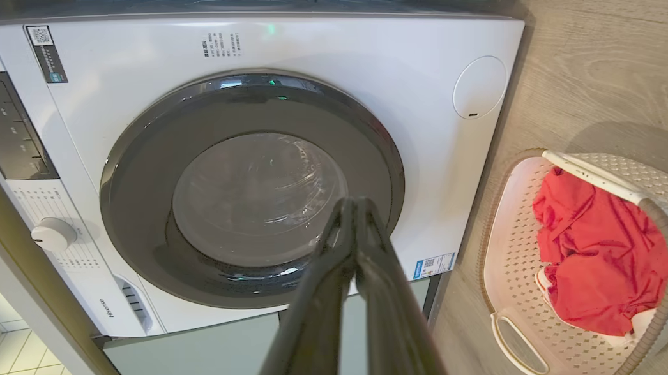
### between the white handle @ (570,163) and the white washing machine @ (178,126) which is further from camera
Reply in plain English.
Of the white handle @ (570,163) and the white washing machine @ (178,126), the one sitting further away is the white washing machine.

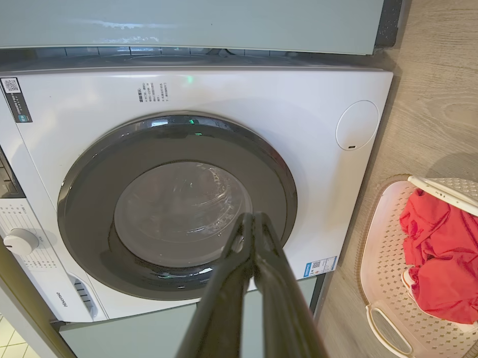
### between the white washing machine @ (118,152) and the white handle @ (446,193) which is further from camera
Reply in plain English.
Of the white washing machine @ (118,152) and the white handle @ (446,193), the one sitting further away is the white washing machine.

